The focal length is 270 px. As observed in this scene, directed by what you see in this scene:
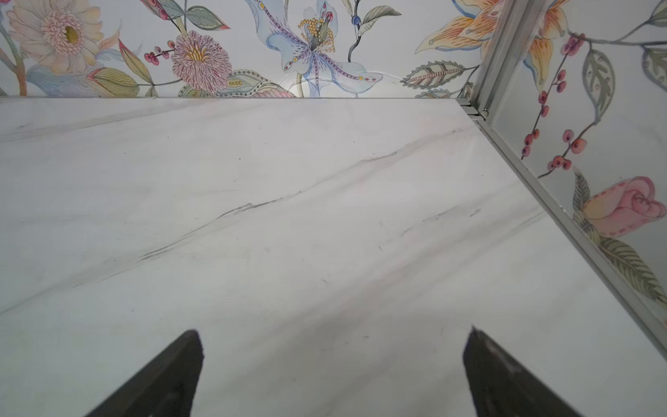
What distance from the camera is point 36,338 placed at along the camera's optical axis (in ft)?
0.574

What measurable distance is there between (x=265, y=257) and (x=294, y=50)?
1.103 feet

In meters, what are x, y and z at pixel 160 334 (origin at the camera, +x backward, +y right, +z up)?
(-0.180, -0.113, -0.076)

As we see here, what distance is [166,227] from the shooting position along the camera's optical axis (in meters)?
0.237

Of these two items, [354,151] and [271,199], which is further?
[354,151]

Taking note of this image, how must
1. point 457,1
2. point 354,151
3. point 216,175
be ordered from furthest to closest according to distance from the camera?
point 457,1 > point 354,151 > point 216,175

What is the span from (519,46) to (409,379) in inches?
17.36

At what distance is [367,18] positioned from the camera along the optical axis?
1.283 feet

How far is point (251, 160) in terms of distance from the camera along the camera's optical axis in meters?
0.302

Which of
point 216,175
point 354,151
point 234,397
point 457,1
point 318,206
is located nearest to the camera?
point 234,397

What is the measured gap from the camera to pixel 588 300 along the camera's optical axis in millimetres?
203

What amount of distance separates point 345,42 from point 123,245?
38.4 centimetres

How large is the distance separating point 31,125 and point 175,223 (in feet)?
0.950

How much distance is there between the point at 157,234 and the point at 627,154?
44.4 cm

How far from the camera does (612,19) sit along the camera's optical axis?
0.268 m

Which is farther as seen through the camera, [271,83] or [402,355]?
[271,83]

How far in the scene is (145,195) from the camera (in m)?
0.262

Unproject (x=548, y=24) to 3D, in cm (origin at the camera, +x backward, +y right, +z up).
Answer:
(-34.0, 28.1, 22.6)

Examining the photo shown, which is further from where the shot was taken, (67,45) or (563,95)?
(67,45)

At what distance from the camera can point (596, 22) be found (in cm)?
28.3

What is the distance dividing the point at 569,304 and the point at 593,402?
0.193 ft

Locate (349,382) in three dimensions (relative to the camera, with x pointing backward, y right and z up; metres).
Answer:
(-0.166, 0.009, -0.096)

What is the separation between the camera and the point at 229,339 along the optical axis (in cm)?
17.9
